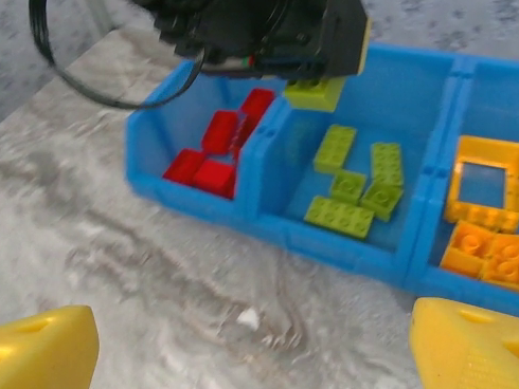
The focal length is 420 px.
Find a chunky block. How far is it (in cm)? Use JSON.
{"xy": [318, 95], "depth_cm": 25.9}
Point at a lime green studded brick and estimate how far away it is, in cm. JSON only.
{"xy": [337, 143], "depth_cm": 49.2}
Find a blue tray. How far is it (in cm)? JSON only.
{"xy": [414, 98], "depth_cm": 47.2}
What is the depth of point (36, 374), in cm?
7.0
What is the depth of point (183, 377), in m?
0.36
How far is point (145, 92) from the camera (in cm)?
66.2
